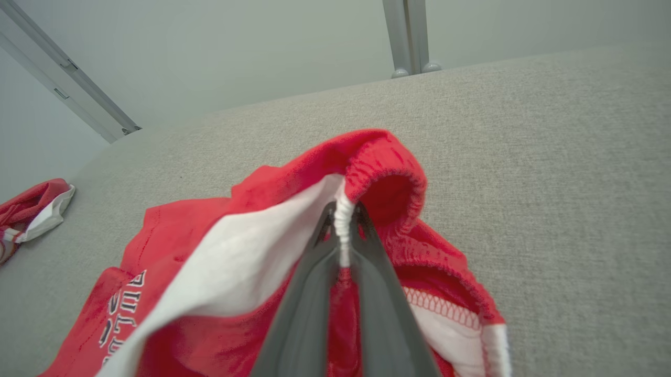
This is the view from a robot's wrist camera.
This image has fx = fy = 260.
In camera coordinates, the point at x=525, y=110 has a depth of 19.5 cm.
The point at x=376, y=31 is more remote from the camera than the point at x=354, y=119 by 26.0 cm.
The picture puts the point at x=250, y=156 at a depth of 27.0 cm.
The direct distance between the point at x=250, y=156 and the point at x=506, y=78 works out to 25.8 cm.
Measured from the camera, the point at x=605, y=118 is 16.8 cm away.
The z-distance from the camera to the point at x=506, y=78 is 23.3 cm.
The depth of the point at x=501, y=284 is 12.3 cm.
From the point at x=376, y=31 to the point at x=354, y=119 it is 36.6 cm.
